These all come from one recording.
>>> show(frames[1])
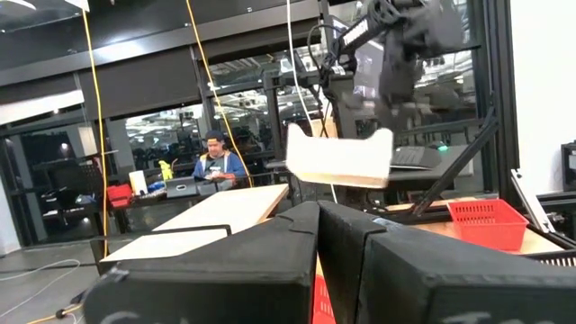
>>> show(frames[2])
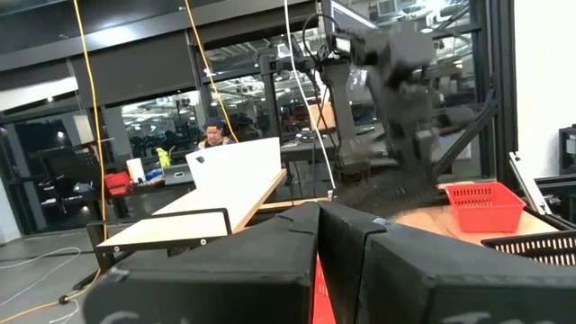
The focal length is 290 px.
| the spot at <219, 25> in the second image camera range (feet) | 9 |
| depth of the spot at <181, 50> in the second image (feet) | 9 |
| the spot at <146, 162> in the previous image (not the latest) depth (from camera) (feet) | 10 |
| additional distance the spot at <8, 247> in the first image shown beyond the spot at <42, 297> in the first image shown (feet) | 3 |
